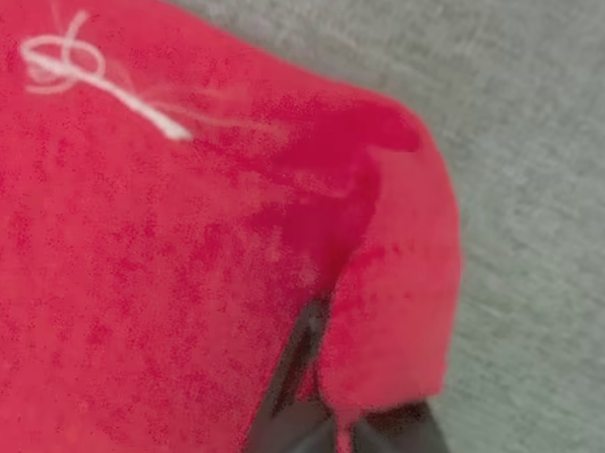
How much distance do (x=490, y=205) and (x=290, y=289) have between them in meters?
0.035

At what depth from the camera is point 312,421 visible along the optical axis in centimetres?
7.8

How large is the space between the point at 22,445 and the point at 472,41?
0.100 metres

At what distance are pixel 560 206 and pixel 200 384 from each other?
0.066 meters

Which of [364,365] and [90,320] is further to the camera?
[90,320]

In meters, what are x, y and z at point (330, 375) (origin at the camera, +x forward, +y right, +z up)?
(0.084, 0.004, -0.020)

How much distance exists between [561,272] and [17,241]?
0.088m

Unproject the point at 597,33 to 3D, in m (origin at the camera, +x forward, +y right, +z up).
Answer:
(0.097, 0.045, 0.029)

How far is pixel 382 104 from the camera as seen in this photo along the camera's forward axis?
9.5cm

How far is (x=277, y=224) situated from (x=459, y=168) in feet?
0.098

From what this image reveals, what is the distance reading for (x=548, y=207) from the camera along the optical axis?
10.1cm

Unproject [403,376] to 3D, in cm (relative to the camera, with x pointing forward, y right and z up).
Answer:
(8.3, 1.3, -2.0)

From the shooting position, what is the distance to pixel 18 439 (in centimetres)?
11.0

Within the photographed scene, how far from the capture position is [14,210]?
0.103 m

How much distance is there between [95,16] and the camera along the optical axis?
9.6 cm

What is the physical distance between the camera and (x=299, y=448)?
0.242 ft

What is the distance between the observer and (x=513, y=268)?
103 millimetres

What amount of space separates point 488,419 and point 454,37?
64 mm

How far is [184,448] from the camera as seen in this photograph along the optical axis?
109 millimetres
